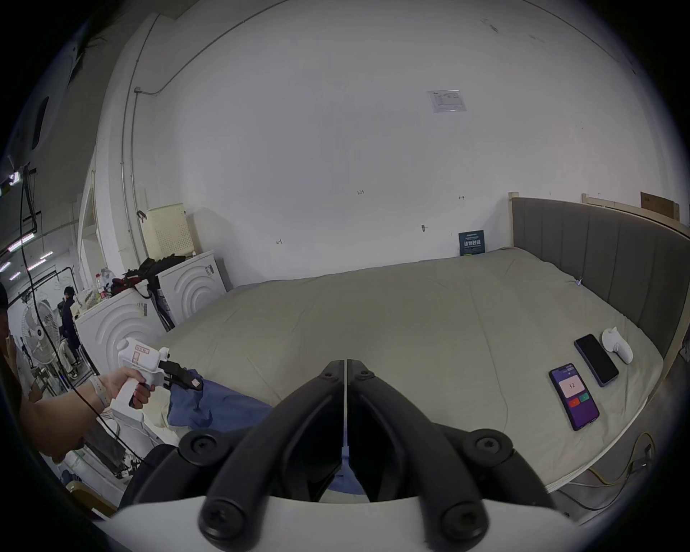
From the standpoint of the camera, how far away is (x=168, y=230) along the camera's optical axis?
3.974ft

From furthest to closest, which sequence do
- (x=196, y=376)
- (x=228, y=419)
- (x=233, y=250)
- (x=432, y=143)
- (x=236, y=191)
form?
(x=233, y=250) → (x=236, y=191) → (x=432, y=143) → (x=196, y=376) → (x=228, y=419)

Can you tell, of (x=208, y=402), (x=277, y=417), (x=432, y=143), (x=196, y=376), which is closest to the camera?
(x=277, y=417)

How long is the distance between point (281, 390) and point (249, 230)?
1321mm

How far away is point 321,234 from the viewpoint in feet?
4.367

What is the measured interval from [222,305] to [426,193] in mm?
1439

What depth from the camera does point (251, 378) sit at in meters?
0.493

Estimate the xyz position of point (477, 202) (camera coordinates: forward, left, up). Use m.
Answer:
(1.032, -0.809, 0.456)

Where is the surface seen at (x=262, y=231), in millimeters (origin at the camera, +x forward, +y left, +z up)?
(1420, 620, 337)

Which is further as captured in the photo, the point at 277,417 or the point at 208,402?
the point at 208,402

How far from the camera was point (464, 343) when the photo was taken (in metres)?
0.453

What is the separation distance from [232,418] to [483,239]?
57.31 inches

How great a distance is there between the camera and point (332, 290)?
3.298 ft

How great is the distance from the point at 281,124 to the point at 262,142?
188mm

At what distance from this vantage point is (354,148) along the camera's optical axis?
1092mm

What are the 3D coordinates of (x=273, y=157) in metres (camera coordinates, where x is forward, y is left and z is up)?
(1.203, 0.495, 0.825)

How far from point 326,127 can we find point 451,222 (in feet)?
3.236

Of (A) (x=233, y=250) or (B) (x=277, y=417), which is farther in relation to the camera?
(A) (x=233, y=250)

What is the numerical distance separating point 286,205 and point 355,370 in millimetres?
1390

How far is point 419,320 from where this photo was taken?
1.958 ft

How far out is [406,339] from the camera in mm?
535

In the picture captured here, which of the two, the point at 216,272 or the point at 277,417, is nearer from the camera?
the point at 277,417

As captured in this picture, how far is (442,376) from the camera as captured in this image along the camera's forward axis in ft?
1.253
